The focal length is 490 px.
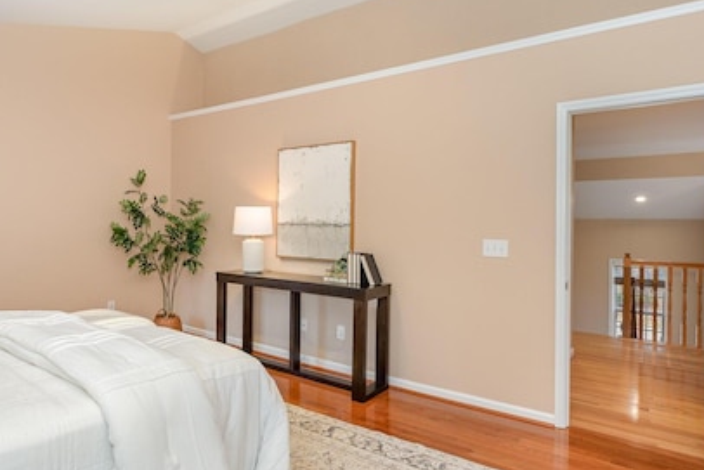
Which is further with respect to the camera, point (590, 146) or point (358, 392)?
point (590, 146)

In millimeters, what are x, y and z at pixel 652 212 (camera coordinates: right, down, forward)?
(4042, -305, 7106)

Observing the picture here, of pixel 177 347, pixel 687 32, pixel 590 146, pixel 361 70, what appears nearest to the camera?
pixel 177 347

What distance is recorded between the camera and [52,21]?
414 cm

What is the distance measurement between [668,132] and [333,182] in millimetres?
3959

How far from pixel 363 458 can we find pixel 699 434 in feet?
6.77

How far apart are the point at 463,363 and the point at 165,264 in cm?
318

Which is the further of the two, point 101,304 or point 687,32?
point 101,304

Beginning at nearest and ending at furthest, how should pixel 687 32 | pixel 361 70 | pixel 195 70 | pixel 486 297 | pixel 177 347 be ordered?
pixel 177 347 → pixel 687 32 → pixel 486 297 → pixel 361 70 → pixel 195 70

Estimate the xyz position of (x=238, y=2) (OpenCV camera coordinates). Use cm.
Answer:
(-105, -211, 437)

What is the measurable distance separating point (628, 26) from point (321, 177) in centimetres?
228

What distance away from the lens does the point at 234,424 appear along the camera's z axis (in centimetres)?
178

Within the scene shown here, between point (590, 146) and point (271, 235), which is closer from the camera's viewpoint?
point (271, 235)

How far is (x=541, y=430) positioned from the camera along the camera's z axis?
3.09 m

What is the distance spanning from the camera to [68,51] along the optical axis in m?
4.37

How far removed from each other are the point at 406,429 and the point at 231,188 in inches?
113

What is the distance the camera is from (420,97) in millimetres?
3619

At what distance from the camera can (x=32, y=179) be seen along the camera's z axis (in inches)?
167

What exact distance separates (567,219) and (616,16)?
130 centimetres

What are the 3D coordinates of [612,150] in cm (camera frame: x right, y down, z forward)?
(320, -105, 644)

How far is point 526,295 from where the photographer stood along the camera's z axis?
3241mm

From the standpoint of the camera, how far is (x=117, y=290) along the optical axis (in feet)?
15.9

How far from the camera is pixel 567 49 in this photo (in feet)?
10.2
